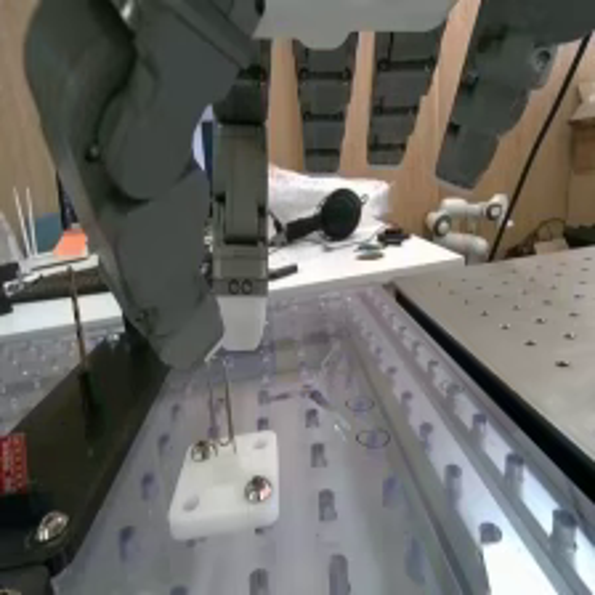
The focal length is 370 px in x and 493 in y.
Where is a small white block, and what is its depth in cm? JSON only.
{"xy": [208, 498], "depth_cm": 13.5}
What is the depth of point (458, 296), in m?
0.31
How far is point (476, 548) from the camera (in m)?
0.11
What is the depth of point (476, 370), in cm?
21.5
